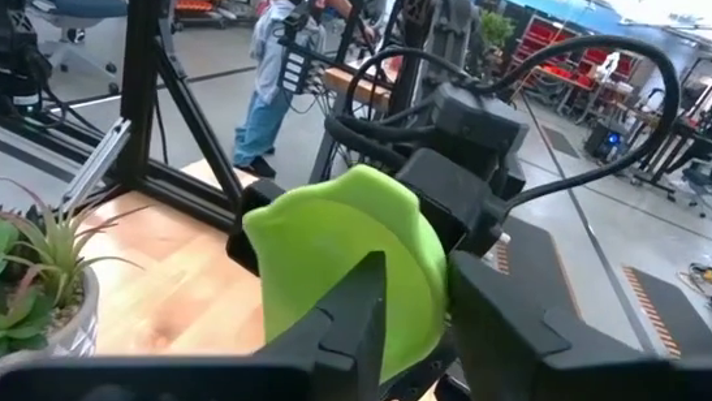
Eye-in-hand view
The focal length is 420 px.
Q1. Is it the case that pixel x=207, y=1 lies farther from the camera than pixel x=227, y=349? Write 1 for yes and 0 for no.
A1. 1

Q2. So how far away from us is pixel x=609, y=380 in this picture? Report lengths in cm.
A2. 4.6

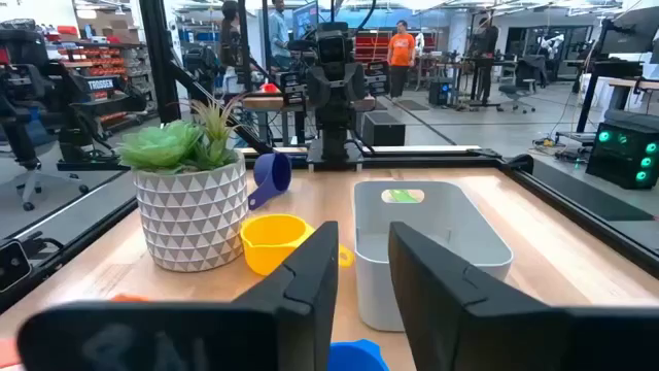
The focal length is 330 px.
Q3. Is it the case that pixel x=581, y=128 lies farther from the camera than pixel x=627, y=79? Write 1 for yes and 0 for no.
A3. 1

Q4. So how far away from us is pixel x=53, y=283 in this picture? Report lengths in cm.
A4. 38.6

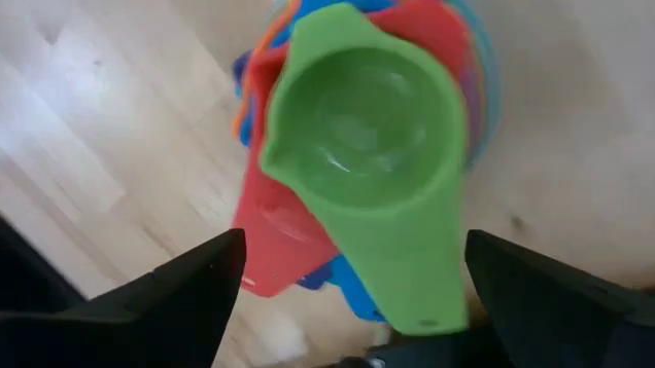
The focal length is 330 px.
Q5. Is it the case that pixel x=31, y=221 lies farther from the camera than pixel x=520, y=183? Write 1 for yes and 0 for no.
A5. 1

Q6. So how far away from us is pixel x=94, y=109 in this picture? Report lengths in cm.
A6. 22.2

